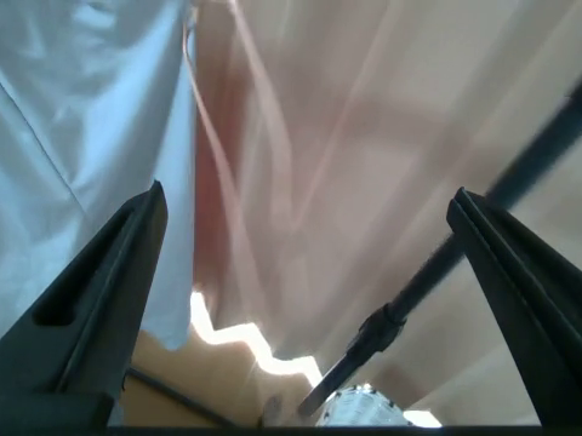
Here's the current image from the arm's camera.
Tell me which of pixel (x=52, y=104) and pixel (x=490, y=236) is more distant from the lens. pixel (x=52, y=104)
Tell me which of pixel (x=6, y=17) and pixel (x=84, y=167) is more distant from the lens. pixel (x=84, y=167)
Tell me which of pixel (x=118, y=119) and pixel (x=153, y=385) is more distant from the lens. pixel (x=153, y=385)
